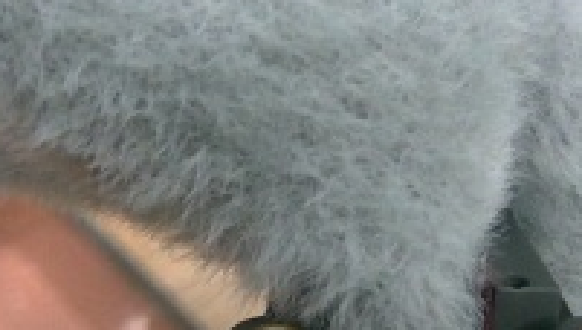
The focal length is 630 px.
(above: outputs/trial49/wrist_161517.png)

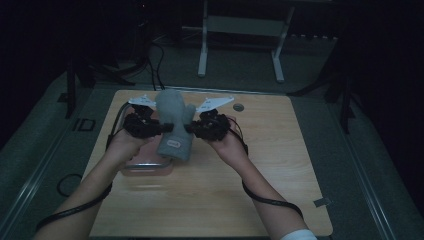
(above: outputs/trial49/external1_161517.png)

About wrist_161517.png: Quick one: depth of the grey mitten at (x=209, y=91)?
8.4 centimeters.
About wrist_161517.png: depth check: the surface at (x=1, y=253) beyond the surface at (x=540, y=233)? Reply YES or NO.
YES.
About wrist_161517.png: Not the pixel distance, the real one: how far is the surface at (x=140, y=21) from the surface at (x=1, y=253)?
25.8 centimeters.
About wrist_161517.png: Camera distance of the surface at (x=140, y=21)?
8.4 centimeters.
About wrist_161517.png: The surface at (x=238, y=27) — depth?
8.4 centimeters.
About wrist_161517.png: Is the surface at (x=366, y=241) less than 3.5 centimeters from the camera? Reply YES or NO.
NO.
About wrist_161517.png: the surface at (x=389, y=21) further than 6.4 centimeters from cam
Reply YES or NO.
YES.
